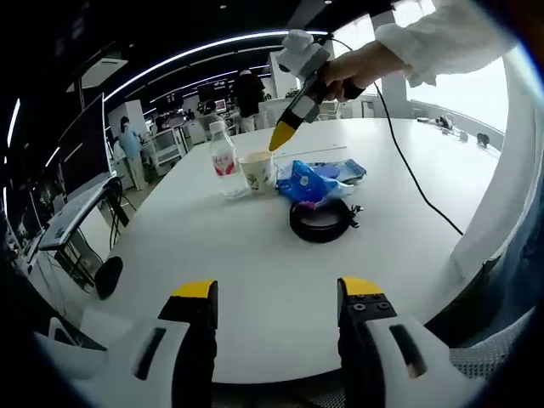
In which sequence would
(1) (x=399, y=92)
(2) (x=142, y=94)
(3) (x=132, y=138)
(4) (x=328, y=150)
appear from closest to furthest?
(4) (x=328, y=150) < (1) (x=399, y=92) < (3) (x=132, y=138) < (2) (x=142, y=94)

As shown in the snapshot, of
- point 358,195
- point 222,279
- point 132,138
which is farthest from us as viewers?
point 132,138

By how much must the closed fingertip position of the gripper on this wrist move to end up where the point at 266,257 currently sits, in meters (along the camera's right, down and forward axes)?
(-0.013, 0.031, 0.128)

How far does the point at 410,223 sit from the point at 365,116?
3266mm

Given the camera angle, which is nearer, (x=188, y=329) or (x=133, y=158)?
(x=188, y=329)

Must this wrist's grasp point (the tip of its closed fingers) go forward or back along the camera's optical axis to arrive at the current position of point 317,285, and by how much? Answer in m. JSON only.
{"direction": "forward", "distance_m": 0.077}

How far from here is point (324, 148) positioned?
61.1cm

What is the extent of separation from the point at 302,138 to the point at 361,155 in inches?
12.48

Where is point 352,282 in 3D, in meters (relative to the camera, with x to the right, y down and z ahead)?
(0.047, 0.051, 0.098)

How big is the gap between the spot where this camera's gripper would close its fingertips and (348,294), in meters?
0.06

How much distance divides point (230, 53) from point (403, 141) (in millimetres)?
5533

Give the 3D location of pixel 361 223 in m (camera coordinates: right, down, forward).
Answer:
(0.142, 0.036, 0.277)

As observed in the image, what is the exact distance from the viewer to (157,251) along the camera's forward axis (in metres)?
0.29

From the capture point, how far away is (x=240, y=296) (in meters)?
0.20

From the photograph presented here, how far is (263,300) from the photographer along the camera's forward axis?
195 mm

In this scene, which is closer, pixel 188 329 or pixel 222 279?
pixel 188 329

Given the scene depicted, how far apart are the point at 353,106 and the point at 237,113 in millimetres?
2332

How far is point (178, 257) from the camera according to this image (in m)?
0.27

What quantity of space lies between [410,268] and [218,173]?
39.2 cm

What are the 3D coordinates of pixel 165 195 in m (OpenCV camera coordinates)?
(-0.366, -0.022, 0.504)

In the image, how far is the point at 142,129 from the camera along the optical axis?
12.377 ft

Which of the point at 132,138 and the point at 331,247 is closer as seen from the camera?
the point at 331,247

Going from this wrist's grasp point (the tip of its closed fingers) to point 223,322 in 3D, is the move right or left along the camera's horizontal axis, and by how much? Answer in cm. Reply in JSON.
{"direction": "left", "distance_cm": 6.2}

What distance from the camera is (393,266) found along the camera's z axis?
195 mm

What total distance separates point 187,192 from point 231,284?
0.36 metres

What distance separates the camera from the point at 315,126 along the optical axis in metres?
0.96

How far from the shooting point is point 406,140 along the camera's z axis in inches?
24.23
